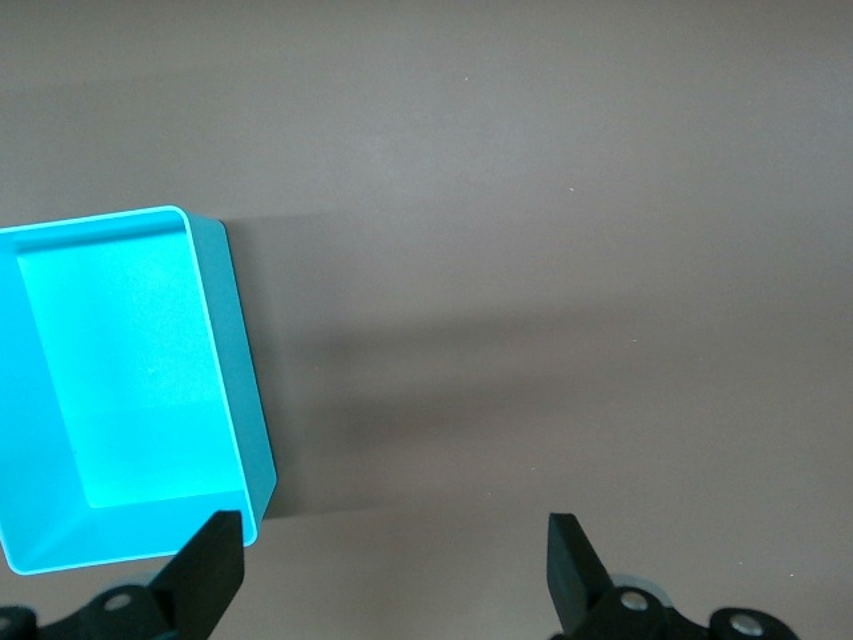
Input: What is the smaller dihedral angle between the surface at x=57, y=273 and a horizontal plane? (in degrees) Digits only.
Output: 1
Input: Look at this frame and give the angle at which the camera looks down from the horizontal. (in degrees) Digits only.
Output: 79
